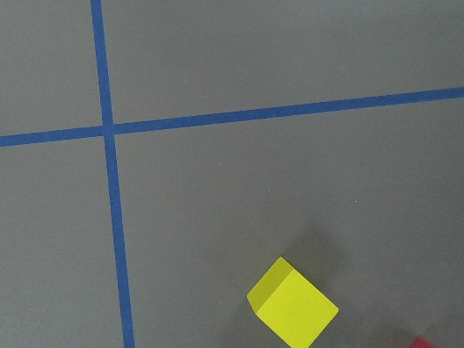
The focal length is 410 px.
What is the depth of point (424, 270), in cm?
39.0
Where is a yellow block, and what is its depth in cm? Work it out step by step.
Position in the image: (285, 300)
Opposite edges: (261, 279), (320, 333)
Size in pixels = √((320 − 261)² + (333 − 279)²) = 80 px
Physical size ≈ 6.6 cm
Distance = focal length × physical size / size in pixels = 410 × 6.6 / 80 = 33.8 cm
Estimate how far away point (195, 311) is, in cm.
38.4
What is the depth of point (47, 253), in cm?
38.5
